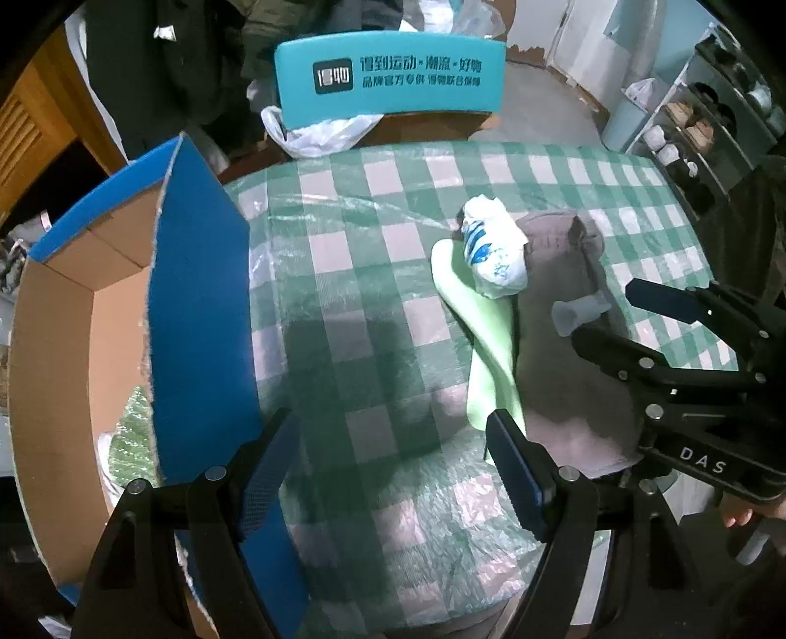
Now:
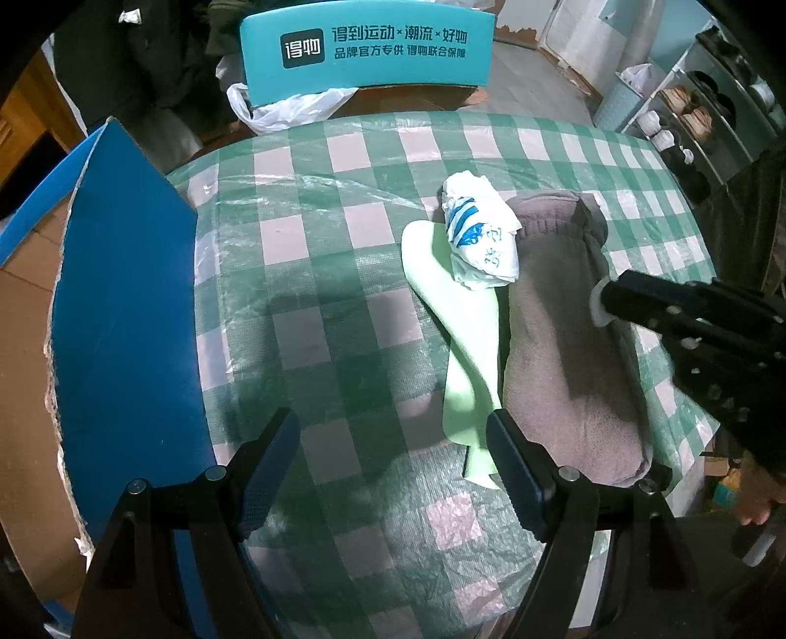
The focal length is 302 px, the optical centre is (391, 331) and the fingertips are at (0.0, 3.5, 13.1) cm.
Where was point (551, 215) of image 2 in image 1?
[552, 232]
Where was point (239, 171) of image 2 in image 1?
[288, 190]
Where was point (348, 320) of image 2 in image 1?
[387, 321]
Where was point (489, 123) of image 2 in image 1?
[503, 151]
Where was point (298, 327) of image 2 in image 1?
[345, 326]
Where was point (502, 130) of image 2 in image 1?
[515, 158]
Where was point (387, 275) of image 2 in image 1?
[419, 284]
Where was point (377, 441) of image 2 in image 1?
[411, 425]
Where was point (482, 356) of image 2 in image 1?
[500, 354]
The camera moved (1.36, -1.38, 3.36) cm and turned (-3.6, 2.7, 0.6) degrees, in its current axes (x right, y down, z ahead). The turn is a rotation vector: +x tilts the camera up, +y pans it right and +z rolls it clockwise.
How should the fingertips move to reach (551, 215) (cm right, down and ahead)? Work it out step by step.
Same point in image 1: (552, 232)
Lens distortion: too large to triangulate
Estimated depth ≈ 17.5 cm
Right of the camera ≈ 11.1 cm
Down from the camera ≈ -8.0 cm
Offset = (right, down, depth) − fingertips = (11.1, -8.0, 17.5) − (0.0, 3.5, 13.1) = (11.1, -11.5, 4.4) cm
Is that point where the fingertips would close? no
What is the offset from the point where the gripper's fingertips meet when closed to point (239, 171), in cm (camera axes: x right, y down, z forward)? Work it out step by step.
Same point in image 1: (288, 190)
Lens distortion: too large to triangulate
Estimated depth ≈ 18.7 cm
Right of the camera ≈ -11.6 cm
Down from the camera ≈ -12.3 cm
Offset = (right, down, depth) − fingertips = (-11.6, -12.3, 18.7) − (0.0, 3.5, 13.1) = (-11.6, -15.8, 5.6) cm
Is that point where the fingertips would close? no
